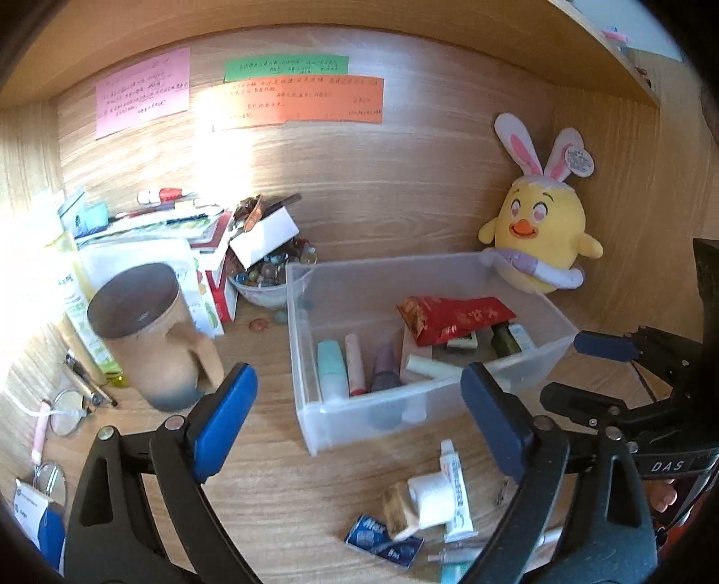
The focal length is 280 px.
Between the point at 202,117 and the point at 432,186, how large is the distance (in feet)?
1.064

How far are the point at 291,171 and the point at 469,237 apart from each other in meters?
0.307

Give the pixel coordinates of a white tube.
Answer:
(456, 490)

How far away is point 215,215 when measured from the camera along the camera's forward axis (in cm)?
23.0

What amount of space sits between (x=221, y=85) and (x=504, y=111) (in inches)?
15.65

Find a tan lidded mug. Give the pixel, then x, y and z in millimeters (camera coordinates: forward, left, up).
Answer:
[148,332], at (149, 146, -29)

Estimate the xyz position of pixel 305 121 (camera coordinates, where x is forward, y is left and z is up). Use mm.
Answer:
(282, 64, 202)

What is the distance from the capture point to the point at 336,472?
0.582 ft

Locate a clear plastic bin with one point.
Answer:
(315, 404)

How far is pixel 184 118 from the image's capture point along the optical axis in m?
0.231

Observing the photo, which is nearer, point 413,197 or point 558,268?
point 558,268

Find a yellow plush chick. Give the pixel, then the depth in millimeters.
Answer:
(539, 233), 309 millimeters

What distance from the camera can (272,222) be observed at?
10.81 inches

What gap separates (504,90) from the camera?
0.296 meters

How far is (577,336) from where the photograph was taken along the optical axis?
6.57 inches

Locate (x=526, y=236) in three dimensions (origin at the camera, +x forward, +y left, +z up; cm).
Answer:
(32.4, -22.9, 7.4)

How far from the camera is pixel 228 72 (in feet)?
0.708

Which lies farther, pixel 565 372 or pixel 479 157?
pixel 479 157

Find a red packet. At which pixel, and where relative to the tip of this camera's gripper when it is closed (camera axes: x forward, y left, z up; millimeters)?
(459, 316), offset (151, -106, 7)

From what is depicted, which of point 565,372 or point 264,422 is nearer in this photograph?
point 264,422

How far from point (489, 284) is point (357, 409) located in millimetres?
262

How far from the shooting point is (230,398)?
0.085 meters

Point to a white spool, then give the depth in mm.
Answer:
(432, 497), 132 mm
